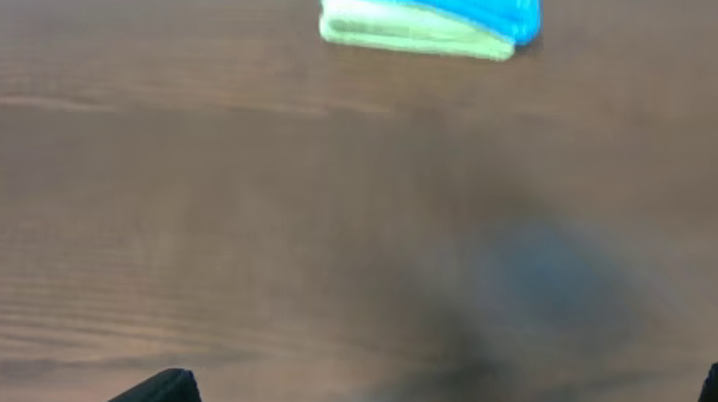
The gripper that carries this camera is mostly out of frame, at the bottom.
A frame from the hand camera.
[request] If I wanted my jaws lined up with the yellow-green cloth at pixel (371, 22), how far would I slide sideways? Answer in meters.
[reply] The left/right displacement of the yellow-green cloth at pixel (371, 22) relative to the tool tip is 0.052 meters to the left.
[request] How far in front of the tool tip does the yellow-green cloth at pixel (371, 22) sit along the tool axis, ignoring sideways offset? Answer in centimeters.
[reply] Moving straight along its axis, the tool tip reaches the level of the yellow-green cloth at pixel (371, 22) after 35.8 centimeters.
